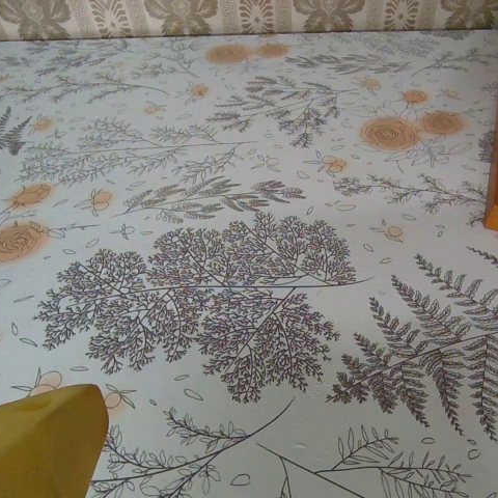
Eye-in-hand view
on the wrist cam picture how far up or down is the floral cloth at (304, 436) from where the fingers aim
Report lengths in millimeters. Roughly is fine. Down 60 millimetres.
Determine the axial distance between the fingertips and the floral cloth at (304, 436). Report lengths in millimeters. Roughly is fine. 42 millimetres.
